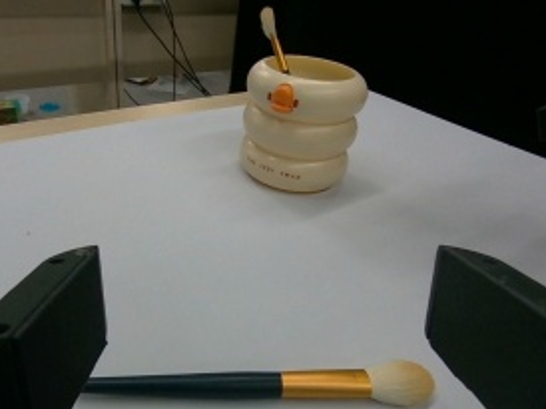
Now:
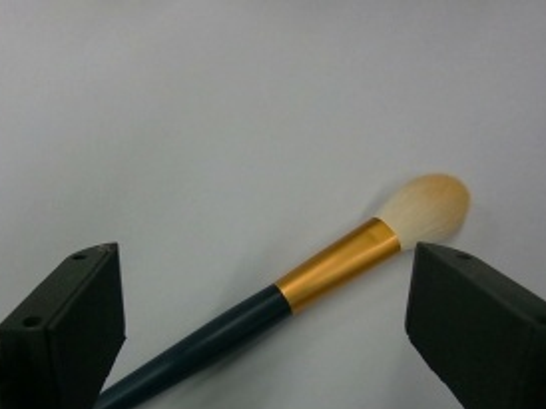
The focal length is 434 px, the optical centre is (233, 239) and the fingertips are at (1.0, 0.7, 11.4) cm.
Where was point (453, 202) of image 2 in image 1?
[420, 379]
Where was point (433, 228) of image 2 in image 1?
[399, 391]
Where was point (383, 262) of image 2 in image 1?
[358, 400]
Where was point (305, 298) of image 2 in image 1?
[296, 389]
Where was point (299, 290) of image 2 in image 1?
[292, 382]
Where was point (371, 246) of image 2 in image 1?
[353, 382]
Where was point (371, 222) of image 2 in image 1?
[358, 369]
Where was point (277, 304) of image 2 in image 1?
[272, 380]
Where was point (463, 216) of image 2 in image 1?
[427, 394]
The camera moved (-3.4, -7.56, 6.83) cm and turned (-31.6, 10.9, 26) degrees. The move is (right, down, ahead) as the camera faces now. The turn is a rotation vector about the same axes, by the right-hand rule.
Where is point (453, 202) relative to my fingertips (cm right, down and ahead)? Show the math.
Match in image 1: (420, 379)
Lens distortion: small
With the camera's turn undone = (420, 379) rotated by (31.6, -10.9, -26) degrees = (319, 64)
Disparity in y = 64 - 202 = -138 px
Pixels from centre = 64 - 239 = -175 px
Depth = (focal length * move down - pixels from centre * move ahead) / disparity = (434 * (-7.56) - (-175) * 6.83) / (-138) = (-3281.04 - (-1195.25)) / (-138) = -2085.79 / (-138) = 15.1 cm
Right of the camera = (x - centre x) * depth / focal length = (453 - 233) * 15.1 / 434 = 7.7 cm
Down from the camera = (y - centre y) * depth / focal length = (202 - 239) * 15.1 / 434 = -1.3 cm
Offset = (right, down, depth) - fingertips = (7.7, -1.3, 15.1) - (1.0, 0.7, 11.4) = (6.7, -2.0, 3.7) cm
Is that point where the fingertips would close? no
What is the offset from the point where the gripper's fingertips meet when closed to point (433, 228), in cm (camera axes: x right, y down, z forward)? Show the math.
Match in image 1: (399, 391)
Lens distortion: small
With the camera's turn undone = (399, 391) rotated by (31.6, -10.9, -26) degrees = (304, 84)
Disparity in y = 84 - 228 = -144 px
Pixels from centre = 84 - 239 = -155 px
Depth = (focal length * move down - pixels from centre * move ahead) / disparity = (434 * (-7.56) - (-155) * 6.83) / (-144) = (-3281.04 - (-1058.65)) / (-144) = -2222.39 / (-144) = 15.4 cm
Right of the camera = (x - centre x) * depth / focal length = (433 - 233) * 15.4 / 434 = 7.1 cm
Down from the camera = (y - centre y) * depth / focal length = (228 - 239) * 15.4 / 434 = -0.4 cm
Offset = (right, down, depth) - fingertips = (7.1, -0.4, 15.4) - (1.0, 0.7, 11.4) = (6.1, -1.1, 4.0) cm
Is that point where the fingertips would close? no
